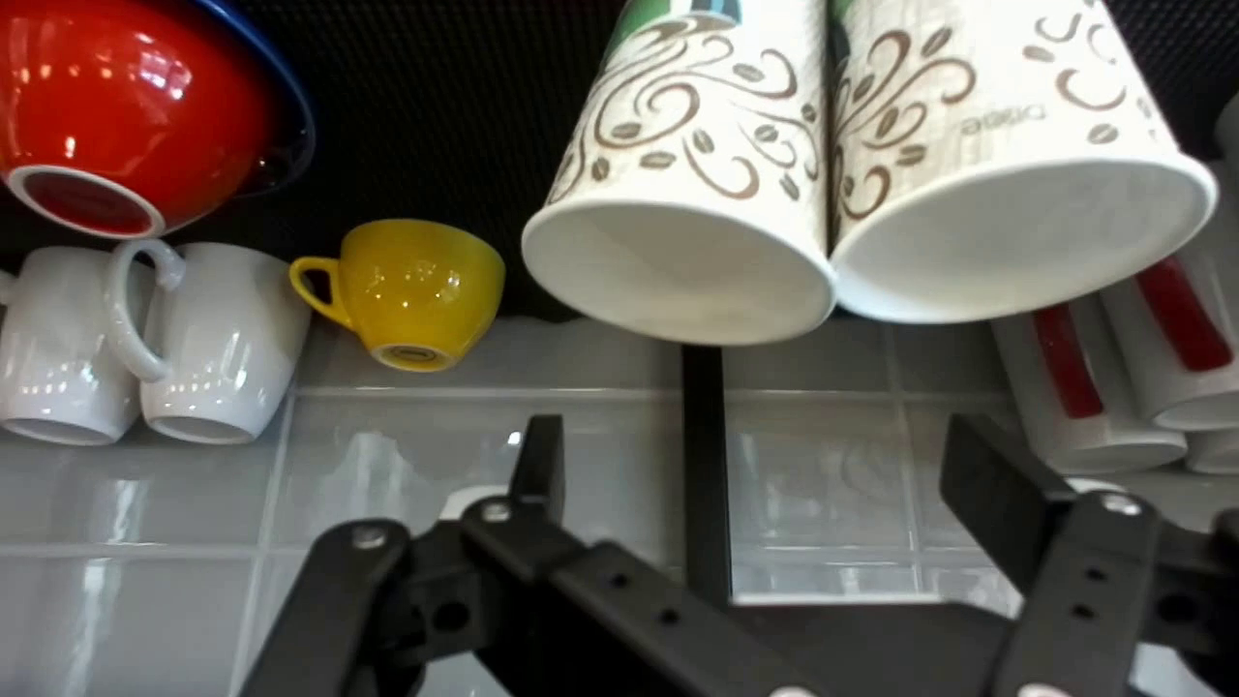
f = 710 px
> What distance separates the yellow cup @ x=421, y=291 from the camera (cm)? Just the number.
38.0
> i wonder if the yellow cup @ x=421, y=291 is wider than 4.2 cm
yes
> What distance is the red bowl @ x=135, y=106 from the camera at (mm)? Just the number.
232
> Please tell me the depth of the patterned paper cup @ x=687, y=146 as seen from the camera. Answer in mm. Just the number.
166
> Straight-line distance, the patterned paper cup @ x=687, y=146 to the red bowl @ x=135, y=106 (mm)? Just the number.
189
